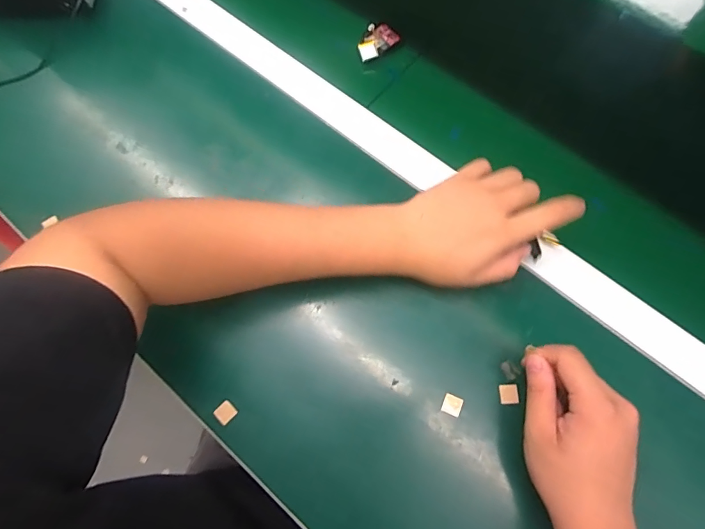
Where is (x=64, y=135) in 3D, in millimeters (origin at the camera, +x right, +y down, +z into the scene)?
(-336, -151, 495)

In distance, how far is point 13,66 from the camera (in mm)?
497

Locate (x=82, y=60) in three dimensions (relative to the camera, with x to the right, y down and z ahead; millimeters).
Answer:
(-325, -247, 511)

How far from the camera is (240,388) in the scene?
1.230 feet

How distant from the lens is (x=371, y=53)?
1.526ft

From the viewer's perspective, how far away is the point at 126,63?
1.656 feet

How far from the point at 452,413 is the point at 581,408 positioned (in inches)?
4.29

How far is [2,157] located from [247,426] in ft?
1.357

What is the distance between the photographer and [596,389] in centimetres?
27.8

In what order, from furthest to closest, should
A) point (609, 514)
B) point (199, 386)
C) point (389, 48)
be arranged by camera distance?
point (389, 48) > point (199, 386) > point (609, 514)

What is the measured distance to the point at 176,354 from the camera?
37.9cm

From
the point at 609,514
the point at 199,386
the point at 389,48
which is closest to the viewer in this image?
the point at 609,514

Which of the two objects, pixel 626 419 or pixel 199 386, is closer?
pixel 626 419

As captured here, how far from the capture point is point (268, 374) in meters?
0.376

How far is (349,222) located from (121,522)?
233mm

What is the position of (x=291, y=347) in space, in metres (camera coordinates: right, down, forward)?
(-0.055, 0.076, 0.379)

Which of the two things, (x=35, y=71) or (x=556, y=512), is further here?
(x=35, y=71)

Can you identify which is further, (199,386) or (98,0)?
(98,0)

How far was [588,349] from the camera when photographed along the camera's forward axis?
14.64 inches

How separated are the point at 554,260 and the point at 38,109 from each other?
59.7 cm

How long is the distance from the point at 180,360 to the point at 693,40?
0.719m

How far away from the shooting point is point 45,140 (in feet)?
1.617

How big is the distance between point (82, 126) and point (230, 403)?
37.7 centimetres
